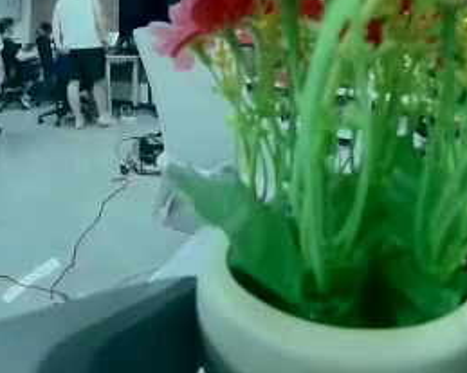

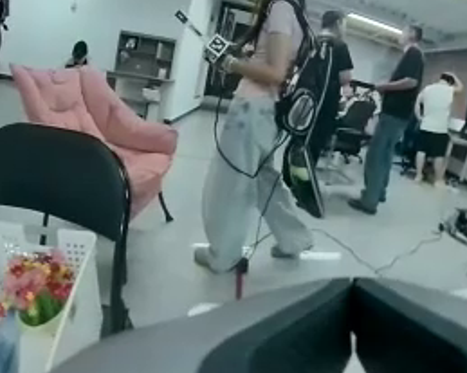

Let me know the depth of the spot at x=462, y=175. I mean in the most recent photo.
10.7 feet
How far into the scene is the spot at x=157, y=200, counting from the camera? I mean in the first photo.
2.5 feet
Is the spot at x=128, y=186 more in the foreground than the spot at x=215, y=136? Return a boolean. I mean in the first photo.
false
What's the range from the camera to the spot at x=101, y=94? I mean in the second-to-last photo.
11.6 feet
